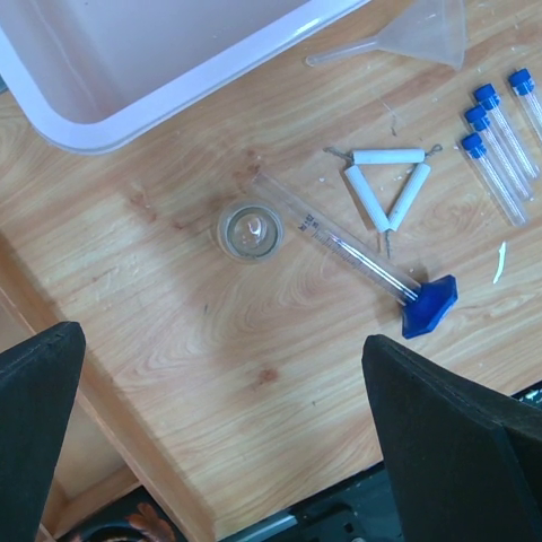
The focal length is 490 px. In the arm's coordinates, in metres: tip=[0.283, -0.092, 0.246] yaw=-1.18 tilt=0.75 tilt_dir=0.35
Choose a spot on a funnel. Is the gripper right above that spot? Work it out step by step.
Funnel: pixel (425, 34)
Going straight down, the gripper lands at: (214, 263)
Gap right in the image ~ 0.149 m
Gap up in the image ~ 0.169 m
Image right, in the arm's axes = (cos(yaw), sin(yaw)) = (cos(-1.18), sin(-1.18)) = (0.381, -0.925)
Image up, in the arm's axes = (-sin(yaw), cos(yaw)) = (0.925, 0.381)
Move = gap right * image right + gap up * image up = 0.149 * (0.381, -0.925) + 0.169 * (0.925, 0.381) = (0.213, -0.073) m
New position = tip + move = (0.283, -0.092) + (0.213, -0.073) = (0.496, -0.165) m
Distance to move = sqrt(0.213**2 + (-0.073)**2) = 0.225 m
Lined up (within 0.02 m)? 0.225 >= 0.02, so no
